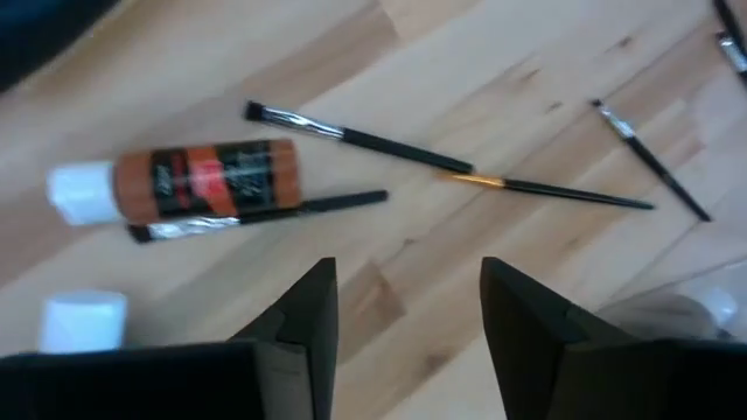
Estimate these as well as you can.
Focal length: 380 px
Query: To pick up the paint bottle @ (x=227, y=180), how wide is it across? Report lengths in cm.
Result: 3.1 centimetres
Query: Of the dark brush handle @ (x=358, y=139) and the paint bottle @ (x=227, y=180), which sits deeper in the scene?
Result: the dark brush handle
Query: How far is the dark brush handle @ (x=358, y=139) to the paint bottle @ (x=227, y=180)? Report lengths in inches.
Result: 3.0 inches
